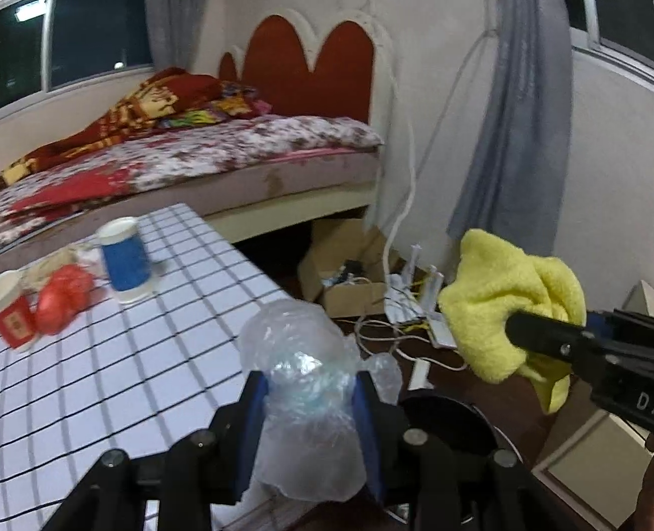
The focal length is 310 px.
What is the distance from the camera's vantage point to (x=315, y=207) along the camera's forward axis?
93.6cm

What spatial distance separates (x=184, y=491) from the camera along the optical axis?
1.88 inches

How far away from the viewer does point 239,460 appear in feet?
0.211

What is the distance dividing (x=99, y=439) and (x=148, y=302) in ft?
0.565

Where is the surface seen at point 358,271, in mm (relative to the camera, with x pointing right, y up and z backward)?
(114, -20, -1108)

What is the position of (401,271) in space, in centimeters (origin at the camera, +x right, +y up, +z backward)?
(28.8, -2.1, -116.4)

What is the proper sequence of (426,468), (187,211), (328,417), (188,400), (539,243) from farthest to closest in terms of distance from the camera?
1. (539,243)
2. (187,211)
3. (188,400)
4. (328,417)
5. (426,468)

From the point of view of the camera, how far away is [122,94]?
139.7 cm

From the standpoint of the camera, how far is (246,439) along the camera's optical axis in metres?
0.074

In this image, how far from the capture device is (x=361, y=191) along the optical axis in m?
1.047

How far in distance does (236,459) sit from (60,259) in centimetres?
46.0

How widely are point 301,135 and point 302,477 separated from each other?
85.5cm

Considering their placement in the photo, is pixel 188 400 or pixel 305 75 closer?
pixel 188 400

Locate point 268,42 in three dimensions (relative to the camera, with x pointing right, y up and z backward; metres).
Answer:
(-0.265, 1.134, -1.223)

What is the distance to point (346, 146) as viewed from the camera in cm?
91.1

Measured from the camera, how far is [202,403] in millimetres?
205

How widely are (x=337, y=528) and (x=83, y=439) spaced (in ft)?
1.628

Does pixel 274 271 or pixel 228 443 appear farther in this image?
pixel 274 271

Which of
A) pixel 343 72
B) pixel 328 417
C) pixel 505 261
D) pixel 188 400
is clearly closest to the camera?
pixel 328 417

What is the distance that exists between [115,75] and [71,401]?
2.077 meters

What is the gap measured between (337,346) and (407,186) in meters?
1.003

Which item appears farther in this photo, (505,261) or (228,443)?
(505,261)

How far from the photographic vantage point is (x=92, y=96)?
4.152 feet
